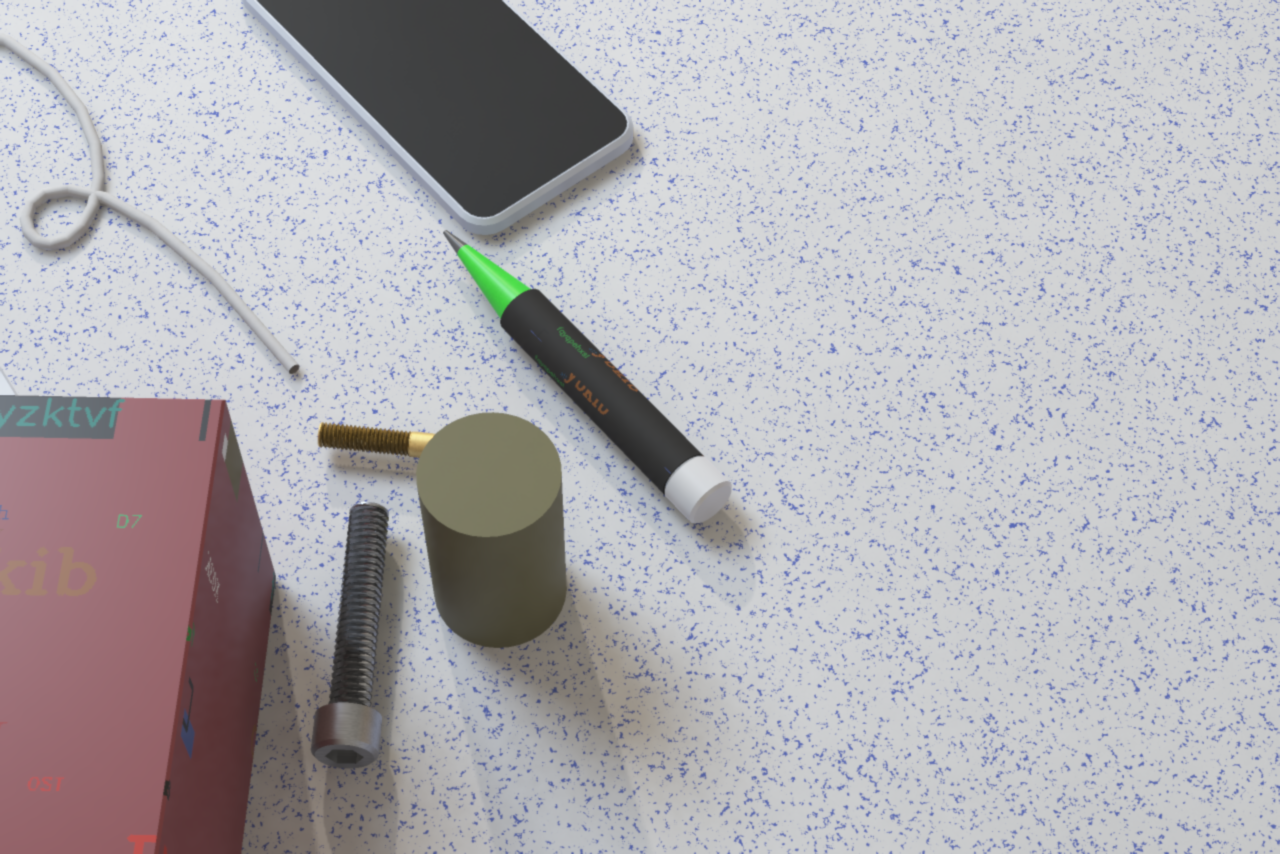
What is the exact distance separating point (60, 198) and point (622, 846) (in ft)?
0.948

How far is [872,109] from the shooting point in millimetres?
718

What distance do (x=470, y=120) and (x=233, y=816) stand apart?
0.254 m

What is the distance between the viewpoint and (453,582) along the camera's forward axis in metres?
0.582

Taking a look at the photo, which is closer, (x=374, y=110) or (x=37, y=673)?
(x=37, y=673)

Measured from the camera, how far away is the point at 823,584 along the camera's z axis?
0.620m

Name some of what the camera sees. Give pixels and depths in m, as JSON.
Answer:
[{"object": "cylinder", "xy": [494, 528], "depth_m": 0.555}, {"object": "bolt", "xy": [355, 648], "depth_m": 0.592}]

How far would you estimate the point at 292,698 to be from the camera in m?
0.599

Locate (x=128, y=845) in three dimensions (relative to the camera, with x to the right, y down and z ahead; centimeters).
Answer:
(-11.4, 9.4, 47.5)

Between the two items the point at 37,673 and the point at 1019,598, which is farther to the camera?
the point at 1019,598

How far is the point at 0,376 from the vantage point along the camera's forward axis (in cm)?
61.8

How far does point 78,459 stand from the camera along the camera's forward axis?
20.81 inches

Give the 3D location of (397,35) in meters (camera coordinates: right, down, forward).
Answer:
(-0.083, -0.133, 0.723)

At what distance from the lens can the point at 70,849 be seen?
47.4 centimetres

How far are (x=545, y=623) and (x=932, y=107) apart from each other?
23.5 cm

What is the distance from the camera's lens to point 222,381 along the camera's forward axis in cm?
65.6

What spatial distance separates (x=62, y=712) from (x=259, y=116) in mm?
280
